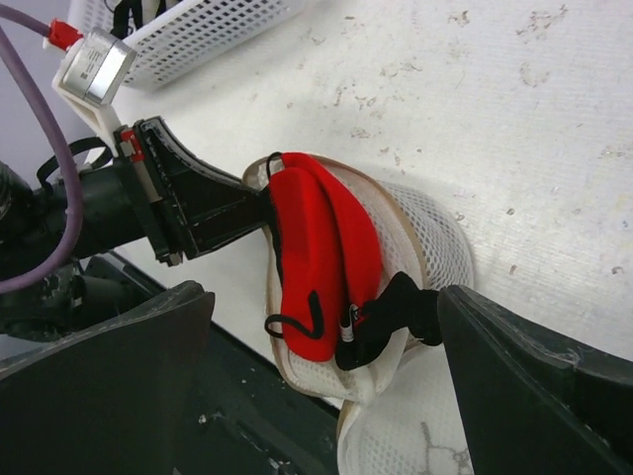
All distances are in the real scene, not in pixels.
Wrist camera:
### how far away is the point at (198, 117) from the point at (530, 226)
41.4 cm

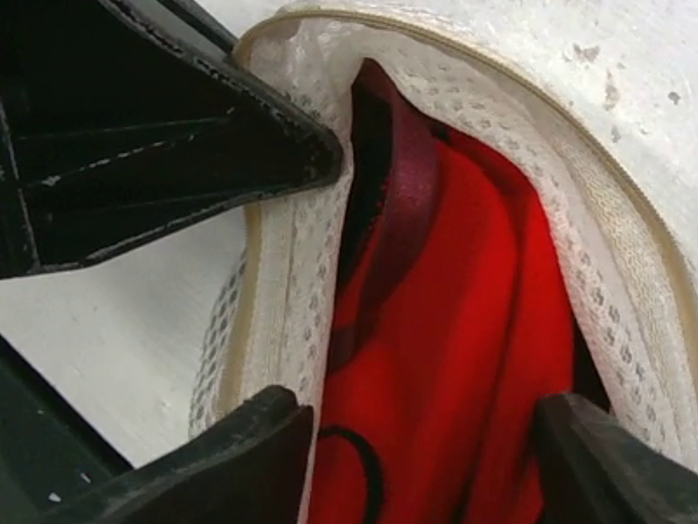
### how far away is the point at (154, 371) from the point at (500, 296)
16.3 cm

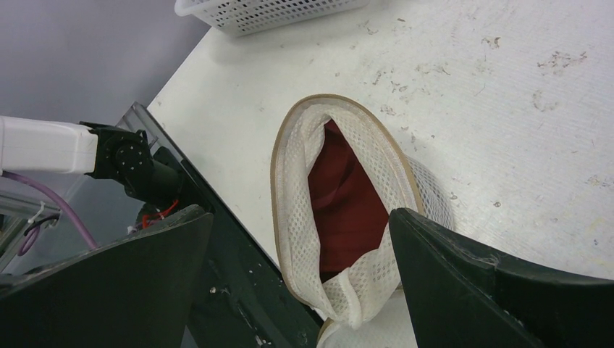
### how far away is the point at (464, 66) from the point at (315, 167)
20.4 cm

